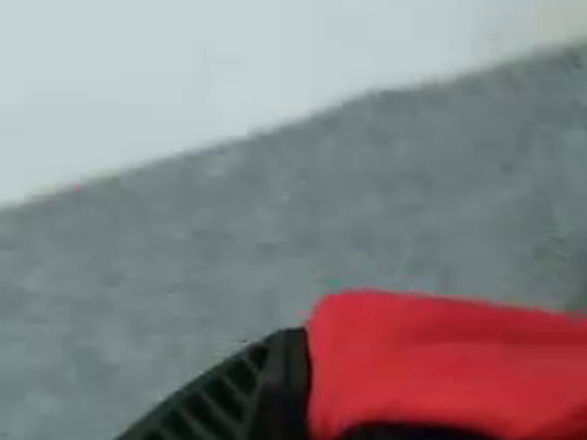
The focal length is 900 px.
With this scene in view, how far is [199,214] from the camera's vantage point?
1.330 ft

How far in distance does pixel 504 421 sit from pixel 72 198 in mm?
363

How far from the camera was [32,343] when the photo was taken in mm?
405

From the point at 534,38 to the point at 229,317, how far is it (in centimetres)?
17.2

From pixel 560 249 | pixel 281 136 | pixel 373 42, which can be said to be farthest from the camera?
pixel 281 136

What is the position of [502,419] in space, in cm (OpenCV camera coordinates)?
(2.5, 2.4, 10.7)

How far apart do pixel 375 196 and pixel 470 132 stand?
0.048 m

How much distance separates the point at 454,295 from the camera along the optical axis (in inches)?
13.12

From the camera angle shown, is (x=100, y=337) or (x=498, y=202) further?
(x=100, y=337)

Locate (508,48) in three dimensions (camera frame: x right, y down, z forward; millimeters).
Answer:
(92, -73, 376)

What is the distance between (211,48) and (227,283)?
0.320 ft

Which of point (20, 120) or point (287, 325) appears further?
point (20, 120)

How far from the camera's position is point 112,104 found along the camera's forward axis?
1.316 feet

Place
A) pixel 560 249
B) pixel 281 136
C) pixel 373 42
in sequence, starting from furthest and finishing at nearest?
1. pixel 281 136
2. pixel 373 42
3. pixel 560 249

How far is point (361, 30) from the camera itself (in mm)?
366

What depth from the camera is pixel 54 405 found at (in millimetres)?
383

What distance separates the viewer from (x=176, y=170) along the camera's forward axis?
425 millimetres

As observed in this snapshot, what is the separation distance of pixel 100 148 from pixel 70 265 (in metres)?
0.056

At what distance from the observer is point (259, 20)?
0.360 meters

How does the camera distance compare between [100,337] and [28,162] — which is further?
[28,162]

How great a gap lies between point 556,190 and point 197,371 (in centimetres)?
15.8

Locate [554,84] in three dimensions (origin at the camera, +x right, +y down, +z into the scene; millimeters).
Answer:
(108, -56, 364)

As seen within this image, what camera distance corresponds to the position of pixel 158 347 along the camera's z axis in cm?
37.6
